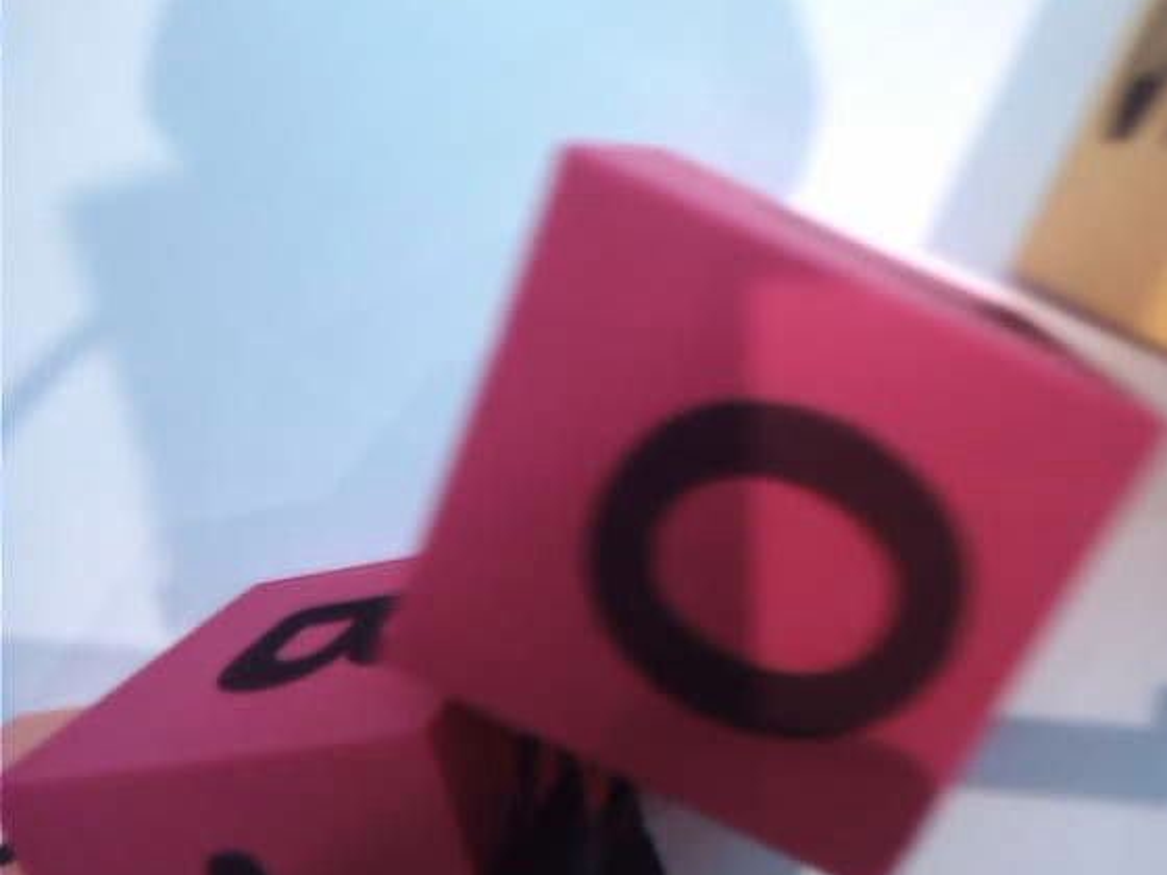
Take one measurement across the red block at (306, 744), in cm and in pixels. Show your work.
Real size ~ 5.2 cm
Endpoints: (44, 744), (507, 744)
Size in the image = 507 - 44 = 463 px
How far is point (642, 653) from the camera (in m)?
0.082
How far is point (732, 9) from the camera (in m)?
0.115
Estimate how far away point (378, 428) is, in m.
0.137
